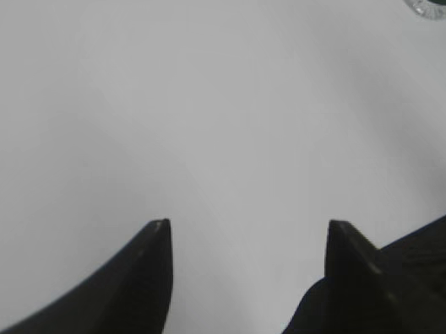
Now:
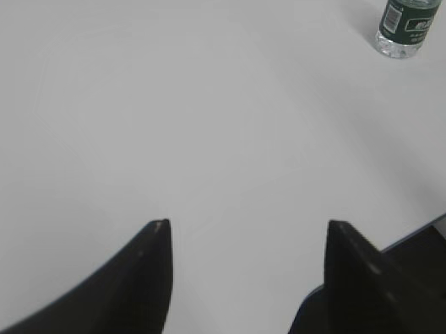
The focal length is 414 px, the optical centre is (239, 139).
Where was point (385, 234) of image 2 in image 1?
[394, 229]
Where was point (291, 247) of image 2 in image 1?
[296, 238]
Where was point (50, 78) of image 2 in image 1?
[44, 28]
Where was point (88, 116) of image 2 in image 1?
[86, 78]
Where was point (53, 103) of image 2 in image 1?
[49, 59]
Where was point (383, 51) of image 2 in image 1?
[417, 8]
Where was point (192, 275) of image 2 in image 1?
[193, 262]
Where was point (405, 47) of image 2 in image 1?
[443, 8]
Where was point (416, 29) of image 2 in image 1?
out of view
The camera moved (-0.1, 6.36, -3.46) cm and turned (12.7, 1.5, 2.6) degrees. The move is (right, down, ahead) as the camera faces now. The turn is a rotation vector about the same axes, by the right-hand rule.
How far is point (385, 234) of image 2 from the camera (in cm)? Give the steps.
In image 1: (394, 229)
Lens distortion: small
Without the rotation = (394, 229) rotated by (-12.7, -1.5, -2.6) degrees = (399, 323)
Shift in y = 323 - 234 = 89 px
Pixels from centre = 323 - 139 = 184 px
Depth = (focal length * move down - pixels from centre * move ahead) / shift = (414 * 6.36 - 184 * (-3.46)) / 89 = (2633.04 - (-636.64)) / 89 = 3269.68 / 89 = 36.7 cm
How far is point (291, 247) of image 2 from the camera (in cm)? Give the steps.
In image 1: (296, 238)
Lens distortion: small
Without the rotation = (296, 238) rotated by (-12.7, -1.5, -2.6) degrees = (296, 339)
Shift in y = 339 - 247 = 92 px
Pixels from centre = 339 - 139 = 200 px
Depth = (focal length * move down - pixels from centre * move ahead) / shift = (414 * 6.36 - 200 * (-3.46)) / 92 = (2633.04 - (-692)) / 92 = 3325.04 / 92 = 36.1 cm
